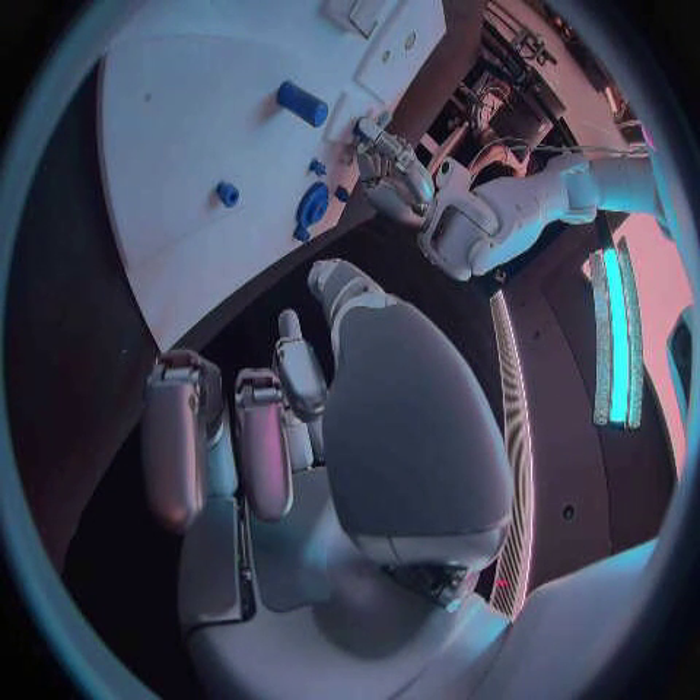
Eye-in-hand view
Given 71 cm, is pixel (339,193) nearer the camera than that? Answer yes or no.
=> yes
